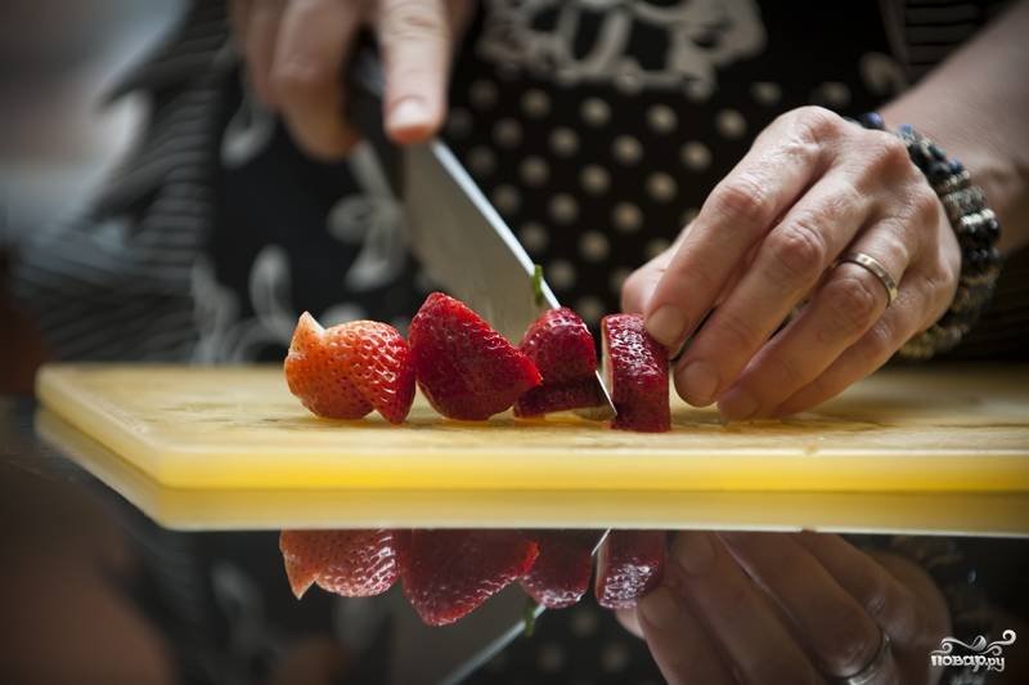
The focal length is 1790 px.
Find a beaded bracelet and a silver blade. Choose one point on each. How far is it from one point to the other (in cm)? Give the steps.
Beaded bracelet: pixel (966, 233), depth ≈ 54.8 cm
Silver blade: pixel (472, 247), depth ≈ 58.8 cm
Gap in the image plane ≈ 15.2 cm
Depth gap = 58.8 − 54.8 = 4.0 cm
Distance = √(gap in the image plane² + depth gap²) = √(15.2² + 4.0²) = 15.7 cm
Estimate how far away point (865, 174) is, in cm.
51.2
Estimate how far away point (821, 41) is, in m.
0.693
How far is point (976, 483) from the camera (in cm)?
46.4
